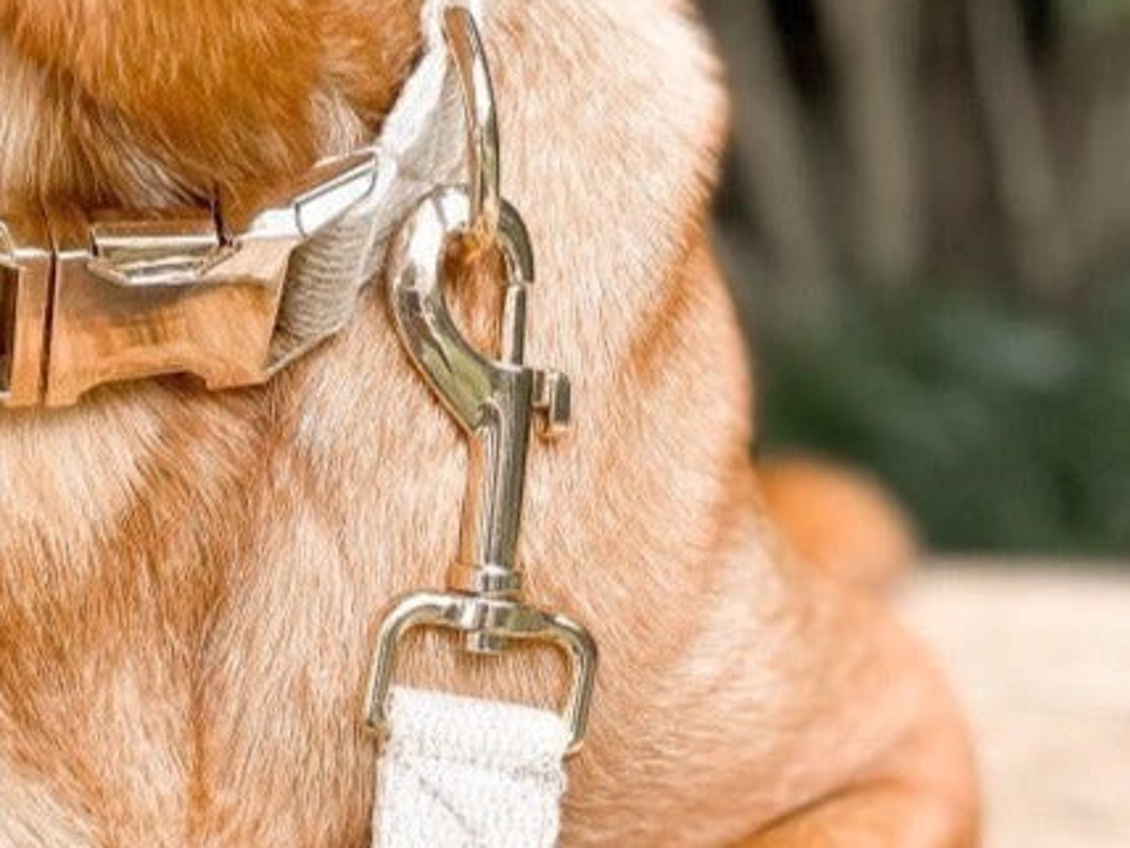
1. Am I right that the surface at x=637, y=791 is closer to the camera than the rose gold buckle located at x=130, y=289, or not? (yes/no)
no
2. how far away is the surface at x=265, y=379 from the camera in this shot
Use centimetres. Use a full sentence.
Measured from the camera, the surface at x=265, y=379 is 38.1 centimetres away.
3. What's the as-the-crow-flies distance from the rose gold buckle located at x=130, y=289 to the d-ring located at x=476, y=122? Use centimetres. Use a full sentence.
The real-world distance between the rose gold buckle located at x=130, y=289 and the d-ring located at x=476, y=122 is approximately 4.7 centimetres.
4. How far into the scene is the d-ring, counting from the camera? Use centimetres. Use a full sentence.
Looking through the camera, the d-ring is about 37.2 centimetres away.
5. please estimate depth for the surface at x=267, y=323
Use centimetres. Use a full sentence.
The surface at x=267, y=323 lies at roughly 37.1 centimetres from the camera.
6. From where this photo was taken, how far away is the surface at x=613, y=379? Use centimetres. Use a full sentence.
Looking through the camera, the surface at x=613, y=379 is about 41.0 centimetres away.
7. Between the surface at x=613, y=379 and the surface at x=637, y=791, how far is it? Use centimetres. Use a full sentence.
The surface at x=613, y=379 lies at a distance from the surface at x=637, y=791 of about 5.4 centimetres.
